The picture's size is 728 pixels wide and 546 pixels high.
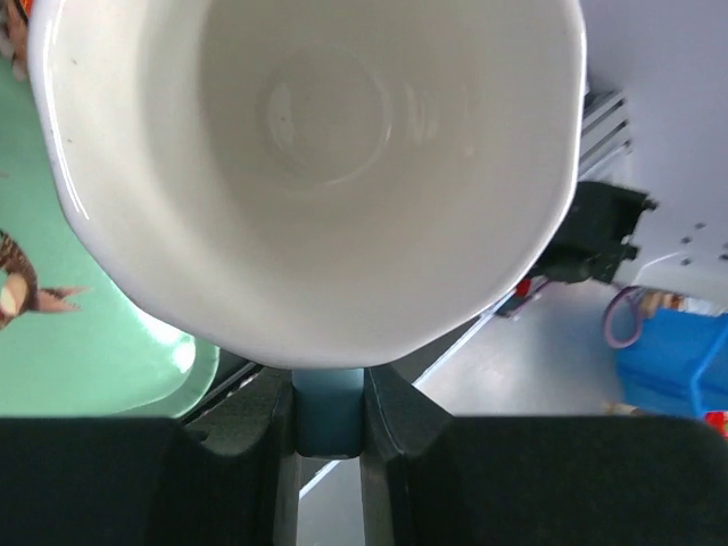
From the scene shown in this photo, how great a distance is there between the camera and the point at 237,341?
7.8 cm

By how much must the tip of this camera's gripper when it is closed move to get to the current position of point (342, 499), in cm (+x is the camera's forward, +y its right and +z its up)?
(30.8, -1.1, -19.4)

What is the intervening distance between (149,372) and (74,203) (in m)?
0.297

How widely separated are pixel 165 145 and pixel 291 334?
3.8 cm

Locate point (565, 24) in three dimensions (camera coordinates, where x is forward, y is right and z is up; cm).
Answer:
(7.3, 2.9, 3.6)

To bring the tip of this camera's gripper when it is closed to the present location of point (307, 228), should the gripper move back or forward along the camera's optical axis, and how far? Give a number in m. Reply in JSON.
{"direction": "back", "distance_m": 0.060}

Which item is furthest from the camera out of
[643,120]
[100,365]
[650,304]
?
[650,304]

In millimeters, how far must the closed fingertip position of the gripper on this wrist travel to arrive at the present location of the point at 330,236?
66

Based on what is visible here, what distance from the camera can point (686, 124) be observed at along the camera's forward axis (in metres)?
0.654

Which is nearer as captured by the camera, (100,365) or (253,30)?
(253,30)

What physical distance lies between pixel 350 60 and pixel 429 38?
0.015m

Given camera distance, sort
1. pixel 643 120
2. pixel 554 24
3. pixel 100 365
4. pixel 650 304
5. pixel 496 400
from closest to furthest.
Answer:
1. pixel 554 24
2. pixel 100 365
3. pixel 496 400
4. pixel 643 120
5. pixel 650 304

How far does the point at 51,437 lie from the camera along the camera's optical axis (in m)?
0.032

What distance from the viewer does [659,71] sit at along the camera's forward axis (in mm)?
644

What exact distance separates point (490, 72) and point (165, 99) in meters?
0.052

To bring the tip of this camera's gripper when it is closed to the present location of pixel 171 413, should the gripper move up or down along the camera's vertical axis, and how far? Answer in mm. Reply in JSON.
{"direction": "down", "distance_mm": 78}

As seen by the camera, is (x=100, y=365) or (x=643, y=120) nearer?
(x=100, y=365)

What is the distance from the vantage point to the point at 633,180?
0.737 m

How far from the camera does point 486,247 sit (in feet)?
0.274

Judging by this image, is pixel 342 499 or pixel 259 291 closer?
pixel 259 291

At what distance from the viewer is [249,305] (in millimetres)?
81

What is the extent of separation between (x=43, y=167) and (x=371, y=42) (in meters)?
0.275

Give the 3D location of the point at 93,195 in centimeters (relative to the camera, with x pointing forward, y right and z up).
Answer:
(7.2, -4.1, 1.2)

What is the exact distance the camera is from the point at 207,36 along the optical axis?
7.7cm

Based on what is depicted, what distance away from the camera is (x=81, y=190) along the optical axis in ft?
0.231

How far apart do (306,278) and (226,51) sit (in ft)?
0.131

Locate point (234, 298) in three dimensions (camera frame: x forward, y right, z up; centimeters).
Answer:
(8.1, -2.2, -0.4)
